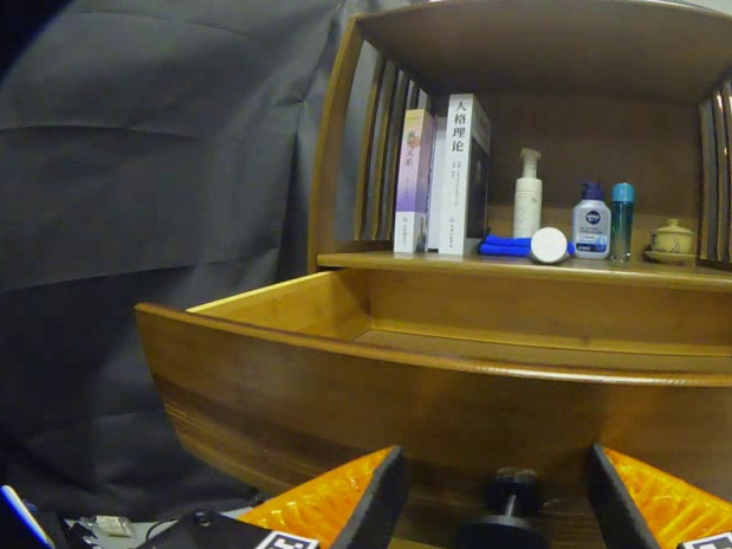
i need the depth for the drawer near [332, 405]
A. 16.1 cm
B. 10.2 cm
A. 16.1 cm
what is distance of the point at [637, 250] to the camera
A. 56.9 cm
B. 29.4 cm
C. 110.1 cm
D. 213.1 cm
A. 56.9 cm
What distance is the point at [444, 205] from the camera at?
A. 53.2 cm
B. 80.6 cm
A. 53.2 cm
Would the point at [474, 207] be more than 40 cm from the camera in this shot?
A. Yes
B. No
A. Yes
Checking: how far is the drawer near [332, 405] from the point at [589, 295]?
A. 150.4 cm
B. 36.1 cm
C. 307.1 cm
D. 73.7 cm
B. 36.1 cm
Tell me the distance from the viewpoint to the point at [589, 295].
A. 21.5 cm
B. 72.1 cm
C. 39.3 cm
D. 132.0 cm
C. 39.3 cm
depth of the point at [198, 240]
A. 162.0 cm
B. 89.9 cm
B. 89.9 cm
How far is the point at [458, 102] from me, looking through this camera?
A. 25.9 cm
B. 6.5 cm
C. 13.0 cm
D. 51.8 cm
D. 51.8 cm
